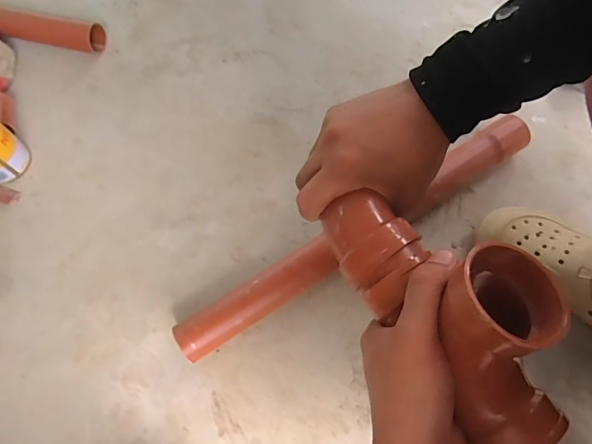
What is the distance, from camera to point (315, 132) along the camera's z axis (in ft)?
2.378

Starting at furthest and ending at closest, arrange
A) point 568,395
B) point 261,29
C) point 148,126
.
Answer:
1. point 261,29
2. point 148,126
3. point 568,395

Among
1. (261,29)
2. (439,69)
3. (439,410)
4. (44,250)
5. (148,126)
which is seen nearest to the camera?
(439,410)

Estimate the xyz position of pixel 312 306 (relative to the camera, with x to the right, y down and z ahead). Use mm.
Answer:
(24, 126, 619)

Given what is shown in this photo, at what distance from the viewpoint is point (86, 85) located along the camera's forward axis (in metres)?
0.765

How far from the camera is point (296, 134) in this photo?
28.58 inches

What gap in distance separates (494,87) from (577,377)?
47.8 cm

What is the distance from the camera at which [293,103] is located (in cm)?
74.8

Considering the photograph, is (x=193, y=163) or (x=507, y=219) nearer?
(x=507, y=219)

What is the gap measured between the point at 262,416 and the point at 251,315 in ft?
0.449

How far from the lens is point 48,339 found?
594 mm

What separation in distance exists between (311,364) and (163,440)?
22.1 cm

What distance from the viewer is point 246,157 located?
28.13 inches

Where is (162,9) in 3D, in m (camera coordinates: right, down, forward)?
(-0.271, -0.430, 0.838)

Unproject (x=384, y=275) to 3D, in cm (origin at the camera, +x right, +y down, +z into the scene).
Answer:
(6.1, 3.7, 28.7)

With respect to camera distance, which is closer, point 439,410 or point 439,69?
point 439,410

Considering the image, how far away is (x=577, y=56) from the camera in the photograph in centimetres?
27.4

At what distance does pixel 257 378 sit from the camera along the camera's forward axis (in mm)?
580

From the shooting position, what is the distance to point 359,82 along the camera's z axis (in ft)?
2.486

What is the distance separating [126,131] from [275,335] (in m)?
0.434

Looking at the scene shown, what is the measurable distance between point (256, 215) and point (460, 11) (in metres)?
0.573

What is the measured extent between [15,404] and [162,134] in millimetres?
454

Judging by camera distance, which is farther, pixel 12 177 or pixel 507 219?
pixel 12 177
